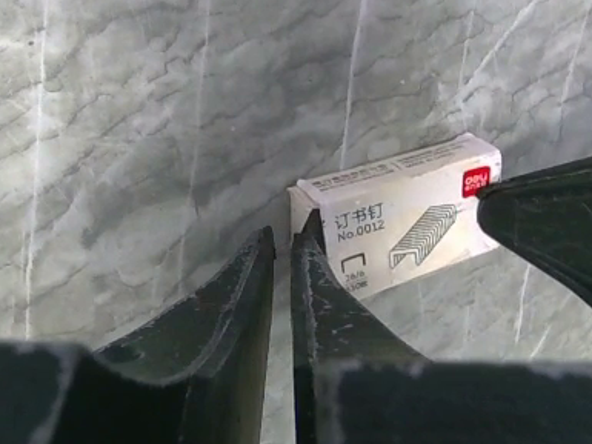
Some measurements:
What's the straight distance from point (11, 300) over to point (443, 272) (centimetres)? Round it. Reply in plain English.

The direct distance between point (11, 300) and point (443, 272) works out to 12 cm.

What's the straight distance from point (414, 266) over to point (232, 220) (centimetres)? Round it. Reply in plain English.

The direct distance between point (414, 266) and point (232, 220) works out to 5 cm.

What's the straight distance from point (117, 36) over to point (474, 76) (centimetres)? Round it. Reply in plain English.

The direct distance between point (117, 36) and point (474, 76) works out to 10 cm.

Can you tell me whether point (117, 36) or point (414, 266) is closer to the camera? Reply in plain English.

From the camera's viewpoint, the closer of point (117, 36) and point (414, 266) is point (117, 36).

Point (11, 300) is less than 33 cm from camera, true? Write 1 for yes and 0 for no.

1

